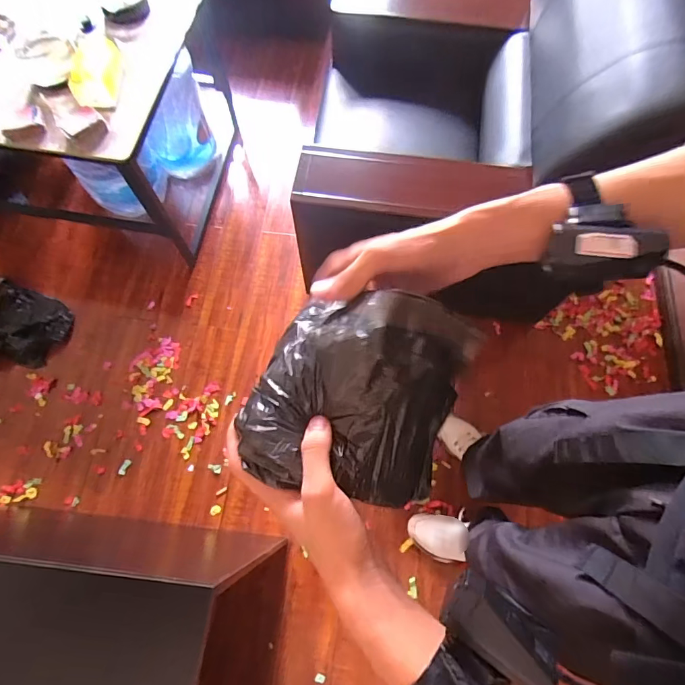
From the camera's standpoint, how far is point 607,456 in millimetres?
499

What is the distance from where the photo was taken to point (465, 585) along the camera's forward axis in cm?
26.1

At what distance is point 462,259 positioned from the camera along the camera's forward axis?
33.2 centimetres

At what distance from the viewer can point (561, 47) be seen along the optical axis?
39.75 inches

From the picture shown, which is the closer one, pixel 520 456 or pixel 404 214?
pixel 520 456

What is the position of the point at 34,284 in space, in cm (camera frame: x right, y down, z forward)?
(-109.5, -20.7, 152.4)

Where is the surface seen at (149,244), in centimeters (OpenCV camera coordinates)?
(-76.7, -38.9, 170.0)

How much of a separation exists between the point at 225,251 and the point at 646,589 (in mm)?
1524

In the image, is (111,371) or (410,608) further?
(111,371)

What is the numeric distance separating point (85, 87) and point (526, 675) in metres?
1.388

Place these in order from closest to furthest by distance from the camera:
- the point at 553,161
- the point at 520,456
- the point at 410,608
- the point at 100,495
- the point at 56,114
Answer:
the point at 410,608 → the point at 520,456 → the point at 553,161 → the point at 56,114 → the point at 100,495

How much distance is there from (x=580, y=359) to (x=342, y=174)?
0.996 m

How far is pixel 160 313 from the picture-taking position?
152.0 cm

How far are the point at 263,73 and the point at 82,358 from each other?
1438 mm

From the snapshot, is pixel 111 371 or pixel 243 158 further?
pixel 243 158

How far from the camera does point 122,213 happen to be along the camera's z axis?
163.5 centimetres

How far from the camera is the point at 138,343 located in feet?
4.816

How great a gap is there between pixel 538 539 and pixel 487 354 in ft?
2.828

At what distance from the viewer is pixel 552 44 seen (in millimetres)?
1048

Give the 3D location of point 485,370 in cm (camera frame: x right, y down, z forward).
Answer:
(49.2, 9.6, 147.0)

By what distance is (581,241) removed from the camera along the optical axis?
27.6 cm

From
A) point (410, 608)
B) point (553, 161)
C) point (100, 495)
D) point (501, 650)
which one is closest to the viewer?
point (501, 650)

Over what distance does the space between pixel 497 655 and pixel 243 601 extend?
3.925 ft
